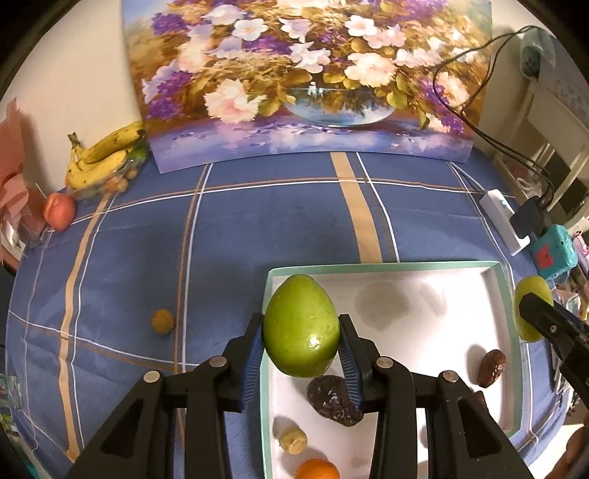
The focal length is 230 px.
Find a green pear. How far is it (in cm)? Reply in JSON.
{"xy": [301, 323], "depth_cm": 9.4}
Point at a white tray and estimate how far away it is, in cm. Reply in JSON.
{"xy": [432, 316], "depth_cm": 21.0}
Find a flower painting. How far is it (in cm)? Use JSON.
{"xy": [232, 79], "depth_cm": 22.8}
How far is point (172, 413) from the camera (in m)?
0.060
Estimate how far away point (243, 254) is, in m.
0.244
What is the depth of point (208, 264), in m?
0.239
